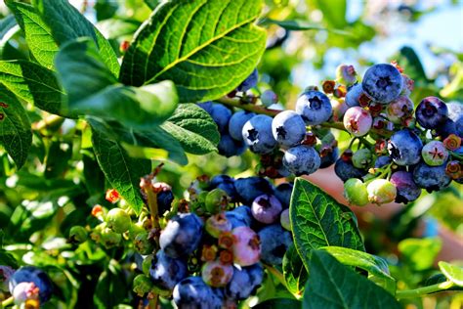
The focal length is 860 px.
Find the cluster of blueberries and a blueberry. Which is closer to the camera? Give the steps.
Cluster of blueberries: pixel (368, 123), depth ≈ 32.7 cm
Blueberry: pixel (181, 235), depth ≈ 27.8 cm
Comparison: 27.8 < 32.7
Closer: blueberry
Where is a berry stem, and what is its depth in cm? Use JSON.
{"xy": [247, 106], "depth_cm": 37.4}
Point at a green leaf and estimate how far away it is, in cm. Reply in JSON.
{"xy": [107, 90], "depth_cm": 24.4}
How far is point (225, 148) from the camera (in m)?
0.377
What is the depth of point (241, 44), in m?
0.276
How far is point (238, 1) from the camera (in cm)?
27.0
